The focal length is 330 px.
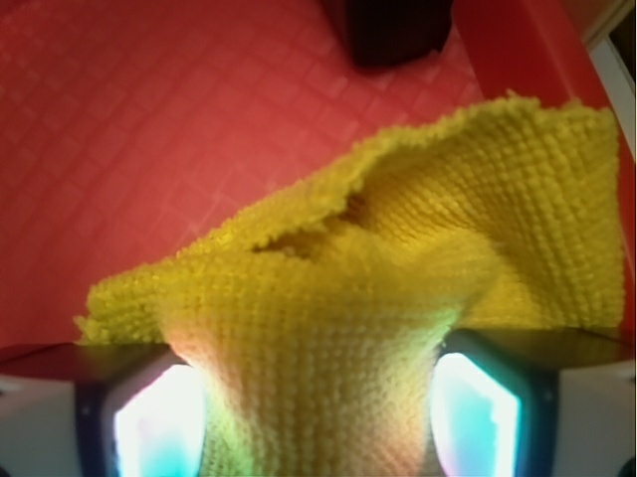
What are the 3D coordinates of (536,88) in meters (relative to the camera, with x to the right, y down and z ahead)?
(0.056, -0.037, 0.074)

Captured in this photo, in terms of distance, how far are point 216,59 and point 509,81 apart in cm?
7.7

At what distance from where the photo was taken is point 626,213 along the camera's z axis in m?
0.066

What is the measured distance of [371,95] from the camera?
0.087 meters

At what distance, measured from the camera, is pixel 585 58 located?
69mm

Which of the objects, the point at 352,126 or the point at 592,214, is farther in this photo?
the point at 352,126

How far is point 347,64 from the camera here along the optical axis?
0.088 m

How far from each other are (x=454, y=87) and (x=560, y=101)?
0.028 m

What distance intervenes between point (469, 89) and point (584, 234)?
0.052m

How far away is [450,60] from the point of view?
3.52 inches

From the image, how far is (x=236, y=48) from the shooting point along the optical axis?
0.286ft

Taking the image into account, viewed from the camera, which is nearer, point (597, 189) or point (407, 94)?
point (597, 189)

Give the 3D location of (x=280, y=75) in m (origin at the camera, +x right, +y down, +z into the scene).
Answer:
(-0.006, -0.045, 0.087)

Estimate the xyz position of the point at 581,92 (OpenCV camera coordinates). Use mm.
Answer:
(63, -34, 67)

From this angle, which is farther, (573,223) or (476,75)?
(476,75)

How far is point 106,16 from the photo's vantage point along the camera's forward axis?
0.085 meters

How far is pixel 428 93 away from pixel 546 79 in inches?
1.12

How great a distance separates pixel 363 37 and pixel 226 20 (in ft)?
0.128

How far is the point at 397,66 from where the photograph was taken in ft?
0.290

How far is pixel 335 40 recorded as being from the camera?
0.089 metres

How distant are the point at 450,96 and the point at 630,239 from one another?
0.056 metres
